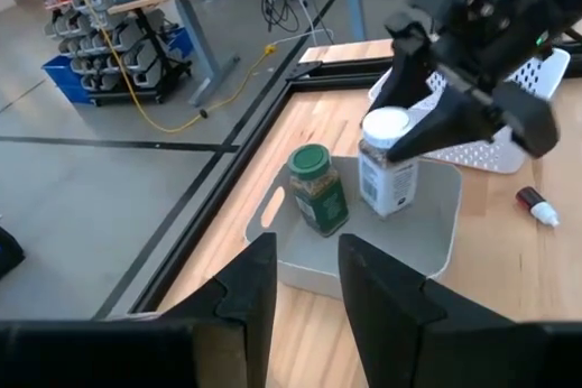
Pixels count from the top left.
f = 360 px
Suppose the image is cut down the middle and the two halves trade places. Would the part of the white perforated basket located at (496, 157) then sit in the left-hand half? Yes
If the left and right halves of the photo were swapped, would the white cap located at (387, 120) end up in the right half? No
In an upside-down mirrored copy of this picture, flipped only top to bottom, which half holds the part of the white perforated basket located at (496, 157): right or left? Right
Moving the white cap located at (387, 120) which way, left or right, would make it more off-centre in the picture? Right
